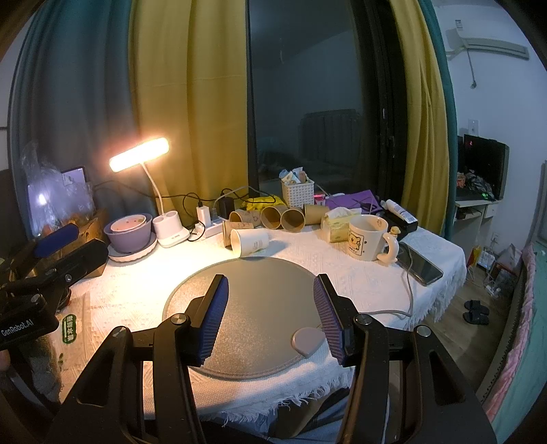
Query: If the bar-shaped desk lamp slid sideways at a constant speed, which way, left or right, would get it out of the photo sooner?
A) right
B) left
Result: B
Query: With the camera turning leftward, would whatever is at the centre of the current view leave the shot later or earlier than the bar-shaped desk lamp?
A) earlier
B) later
Result: A
